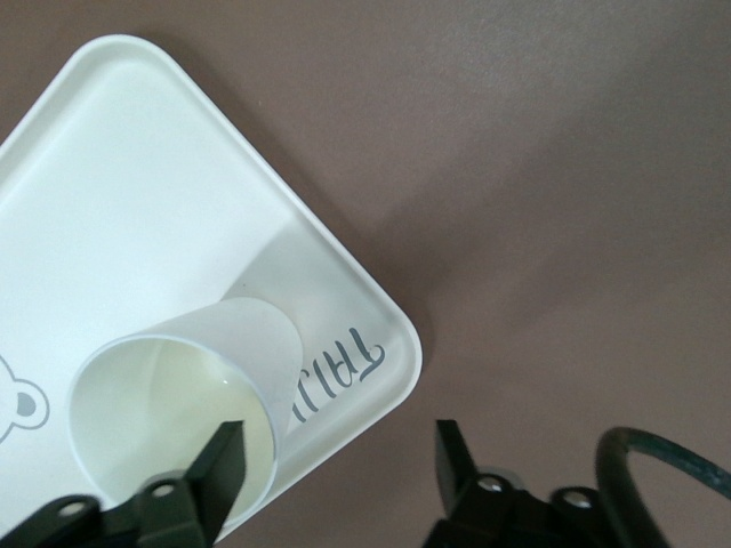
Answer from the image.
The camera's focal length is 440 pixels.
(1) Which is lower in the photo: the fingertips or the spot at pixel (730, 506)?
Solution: the spot at pixel (730, 506)
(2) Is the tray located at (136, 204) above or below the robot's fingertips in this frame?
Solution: above
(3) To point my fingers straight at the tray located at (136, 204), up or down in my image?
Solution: up
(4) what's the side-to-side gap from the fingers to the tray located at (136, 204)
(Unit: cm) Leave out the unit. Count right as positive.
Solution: -10.2
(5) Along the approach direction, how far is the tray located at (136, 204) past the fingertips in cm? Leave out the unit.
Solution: 6.4
